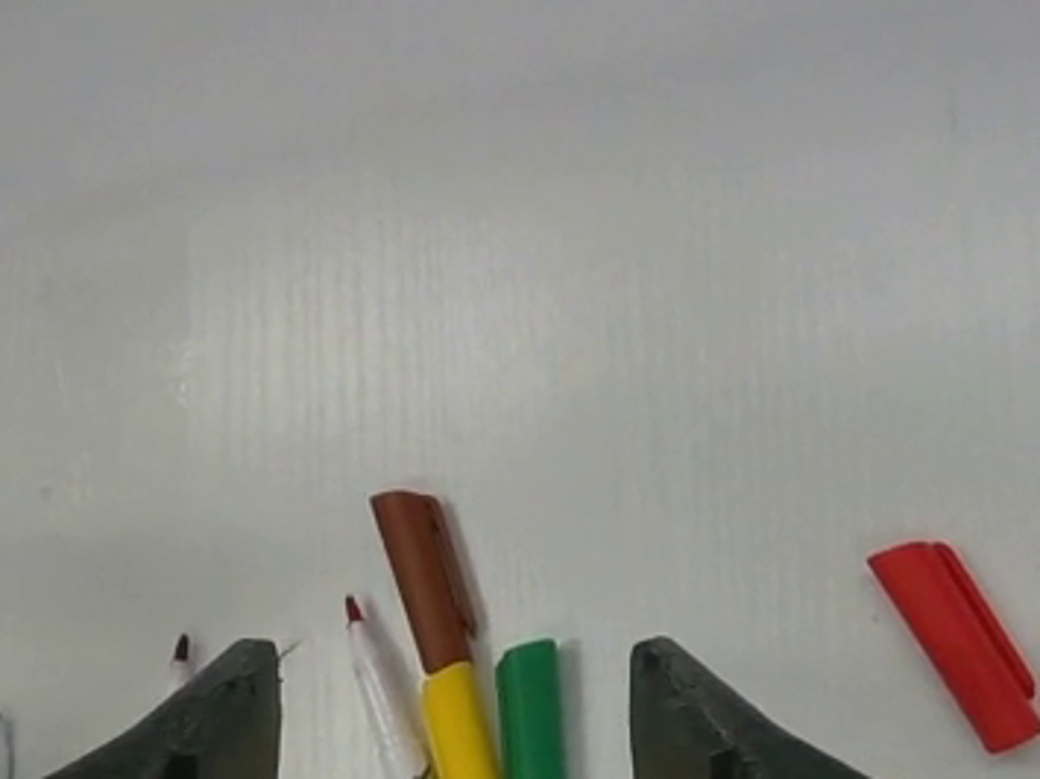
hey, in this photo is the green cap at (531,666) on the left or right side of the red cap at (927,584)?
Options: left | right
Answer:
left
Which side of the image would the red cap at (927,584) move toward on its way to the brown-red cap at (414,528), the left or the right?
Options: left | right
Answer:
left
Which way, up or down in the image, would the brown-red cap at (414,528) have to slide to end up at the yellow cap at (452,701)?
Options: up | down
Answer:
down
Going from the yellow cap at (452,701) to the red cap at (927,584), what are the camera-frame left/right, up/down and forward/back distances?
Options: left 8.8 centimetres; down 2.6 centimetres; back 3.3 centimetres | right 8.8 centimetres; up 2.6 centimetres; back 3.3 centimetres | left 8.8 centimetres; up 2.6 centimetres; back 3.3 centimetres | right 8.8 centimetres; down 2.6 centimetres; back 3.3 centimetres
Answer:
right 8.8 centimetres; up 2.6 centimetres; back 3.3 centimetres
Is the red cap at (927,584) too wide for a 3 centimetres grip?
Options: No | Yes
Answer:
No
